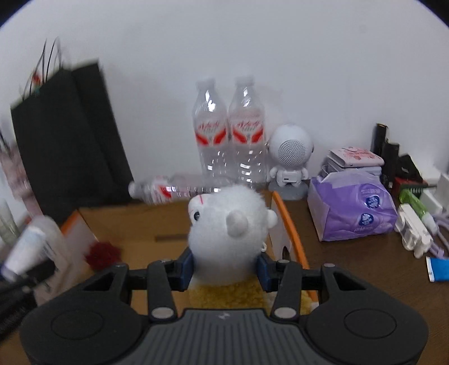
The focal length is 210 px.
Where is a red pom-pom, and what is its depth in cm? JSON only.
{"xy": [102, 253], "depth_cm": 26.8}
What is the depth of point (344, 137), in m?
0.378
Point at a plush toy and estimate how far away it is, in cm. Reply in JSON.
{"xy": [229, 227], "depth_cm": 11.4}
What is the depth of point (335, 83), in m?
0.316
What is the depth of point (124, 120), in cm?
38.1
